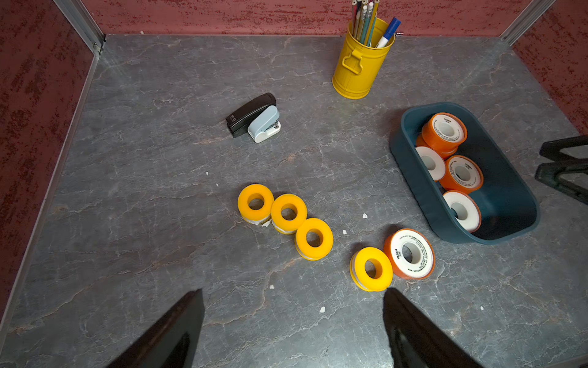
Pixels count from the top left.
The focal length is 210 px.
What width must the gripper clear to close on the orange sealing tape roll seen at column 462, row 179?
~77 mm
Checking: how far is the teal storage box from my camera right now?
~366 mm
